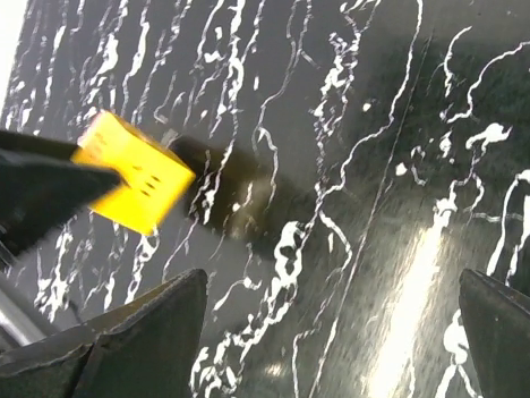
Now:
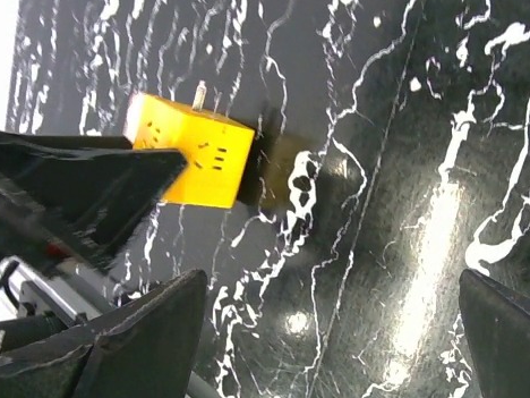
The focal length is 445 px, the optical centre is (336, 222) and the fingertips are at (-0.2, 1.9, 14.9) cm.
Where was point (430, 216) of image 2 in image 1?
[412, 295]
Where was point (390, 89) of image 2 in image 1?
[377, 171]
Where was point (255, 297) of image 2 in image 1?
[235, 361]
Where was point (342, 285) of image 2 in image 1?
[323, 356]
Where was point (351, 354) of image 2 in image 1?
out of view
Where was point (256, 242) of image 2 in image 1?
[240, 306]
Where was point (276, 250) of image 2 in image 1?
[260, 316]
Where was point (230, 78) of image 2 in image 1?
[222, 144]
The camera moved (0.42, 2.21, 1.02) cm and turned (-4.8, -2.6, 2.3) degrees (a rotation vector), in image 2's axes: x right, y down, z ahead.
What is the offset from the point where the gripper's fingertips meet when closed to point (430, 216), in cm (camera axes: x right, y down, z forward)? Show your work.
Match in image 1: (412, 295)
Lens distortion: small
With the camera's turn undone = (412, 295) rotated by (4.8, 2.6, -2.3) degrees = (434, 254)
Disparity in y = 254 - 216 = 38 px
Pixels from centre = 254 - 222 = 32 px
Depth = (focal length * move down - pixels from centre * move ahead) / disparity = (445 * 2.21 - 32 * 1.02) / 38 = (983.45 - 32.64) / 38 = 950.81 / 38 = 25.0 cm
Right of the camera = (x - centre x) * depth / focal length = (430 - 336) * 25.0 / 445 = 5.3 cm
Down from the camera = (y - centre y) * depth / focal length = (216 - 222) * 25.0 / 445 = -0.3 cm
Offset = (right, down, depth) - fingertips = (5.3, -0.3, 25.0) - (-0.2, 1.9, 14.9) = (5.5, -2.2, 10.1) cm
Is that point where the fingertips would close? no
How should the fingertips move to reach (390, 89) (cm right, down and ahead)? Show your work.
Match in image 1: (377, 171)
Lens distortion: small
With the camera's turn undone = (377, 171) rotated by (4.8, 2.6, -2.3) degrees = (395, 130)
Disparity in y = 130 - 89 = 41 px
Pixels from centre = 130 - 222 = -92 px
Depth = (focal length * move down - pixels from centre * move ahead) / disparity = (445 * 2.21 - (-92) * 1.02) / 41 = (983.45 - (-93.84)) / 41 = 1077.29 / 41 = 26.3 cm
Right of the camera = (x - centre x) * depth / focal length = (390 - 336) * 26.3 / 445 = 3.2 cm
Down from the camera = (y - centre y) * depth / focal length = (89 - 222) * 26.3 / 445 = -7.9 cm
Offset = (right, down, depth) - fingertips = (3.2, -7.9, 26.3) - (-0.2, 1.9, 14.9) = (3.4, -9.8, 11.4) cm
Is that point where the fingertips would close? no
